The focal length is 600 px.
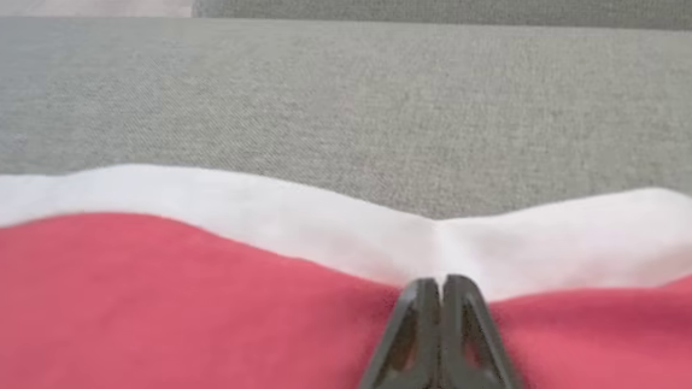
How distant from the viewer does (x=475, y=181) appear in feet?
0.473

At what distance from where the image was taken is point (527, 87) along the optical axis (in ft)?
0.573

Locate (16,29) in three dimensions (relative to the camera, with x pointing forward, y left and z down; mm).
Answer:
(264, 131, -65)

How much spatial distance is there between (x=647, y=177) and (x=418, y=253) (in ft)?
0.207

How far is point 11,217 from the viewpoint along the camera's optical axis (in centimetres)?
12.7

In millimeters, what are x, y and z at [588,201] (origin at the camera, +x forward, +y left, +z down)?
(117, -50, 1)

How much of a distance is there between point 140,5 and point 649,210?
4.068ft

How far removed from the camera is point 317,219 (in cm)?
12.2

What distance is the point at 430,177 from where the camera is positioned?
0.148 metres

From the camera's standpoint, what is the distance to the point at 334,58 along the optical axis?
0.674ft

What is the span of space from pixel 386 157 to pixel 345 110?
27 millimetres

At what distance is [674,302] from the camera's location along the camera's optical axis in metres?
0.090

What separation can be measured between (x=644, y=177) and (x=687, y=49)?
0.073 m

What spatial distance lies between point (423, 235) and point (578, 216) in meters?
0.031

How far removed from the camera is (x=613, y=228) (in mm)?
110

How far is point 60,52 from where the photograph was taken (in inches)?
9.41

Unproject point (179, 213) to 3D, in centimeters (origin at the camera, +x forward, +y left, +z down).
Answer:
(12.5, 3.3, 0.4)
